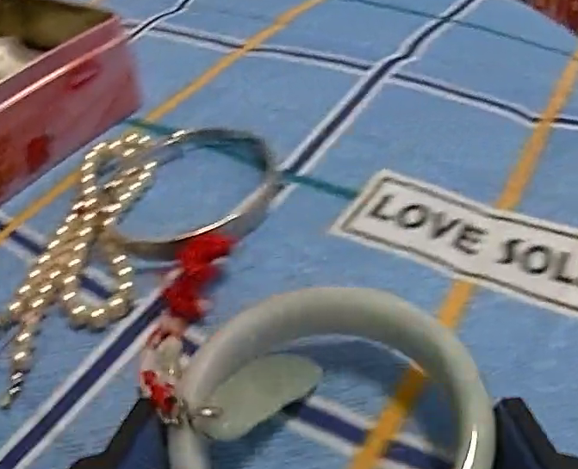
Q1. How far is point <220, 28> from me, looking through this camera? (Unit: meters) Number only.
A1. 0.287

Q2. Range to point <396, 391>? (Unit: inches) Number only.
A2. 5.1

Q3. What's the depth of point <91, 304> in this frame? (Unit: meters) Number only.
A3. 0.157

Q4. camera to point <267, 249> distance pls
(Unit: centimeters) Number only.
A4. 17.2

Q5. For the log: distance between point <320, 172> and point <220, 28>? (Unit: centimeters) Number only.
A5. 14.2

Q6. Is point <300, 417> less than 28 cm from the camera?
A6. yes

